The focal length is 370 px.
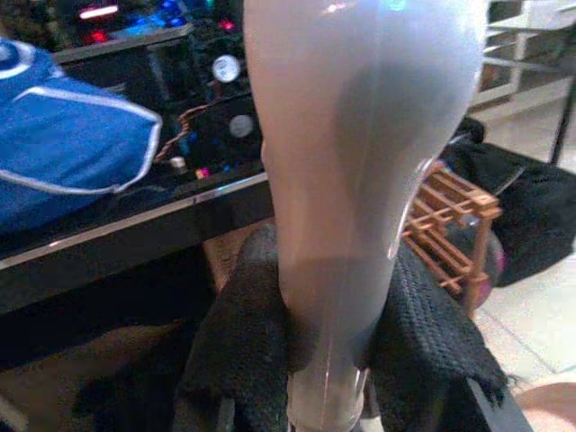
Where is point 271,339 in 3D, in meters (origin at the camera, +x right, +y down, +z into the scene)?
(-0.003, 0.020, 0.062)

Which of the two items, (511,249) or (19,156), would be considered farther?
(511,249)

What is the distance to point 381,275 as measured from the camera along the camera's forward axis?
61mm

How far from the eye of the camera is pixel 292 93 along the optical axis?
0.052 m

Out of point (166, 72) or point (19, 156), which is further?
point (166, 72)

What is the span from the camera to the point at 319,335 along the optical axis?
68 millimetres

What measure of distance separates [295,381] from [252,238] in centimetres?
3.4

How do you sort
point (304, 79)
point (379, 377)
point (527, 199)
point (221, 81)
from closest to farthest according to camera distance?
point (304, 79) < point (379, 377) < point (221, 81) < point (527, 199)

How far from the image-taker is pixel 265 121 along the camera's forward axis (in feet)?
0.193

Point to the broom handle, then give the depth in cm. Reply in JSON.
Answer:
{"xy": [346, 180], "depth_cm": 5.7}

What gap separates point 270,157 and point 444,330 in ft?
0.134

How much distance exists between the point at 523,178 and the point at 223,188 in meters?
0.916

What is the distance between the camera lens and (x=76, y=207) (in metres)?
0.431

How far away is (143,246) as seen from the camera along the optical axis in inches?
17.07

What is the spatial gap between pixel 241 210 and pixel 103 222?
0.514 feet

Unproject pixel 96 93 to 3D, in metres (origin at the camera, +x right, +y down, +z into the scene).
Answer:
(-0.243, -0.157, 0.459)

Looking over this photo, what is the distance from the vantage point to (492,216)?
72.6cm

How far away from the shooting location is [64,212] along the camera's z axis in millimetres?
423
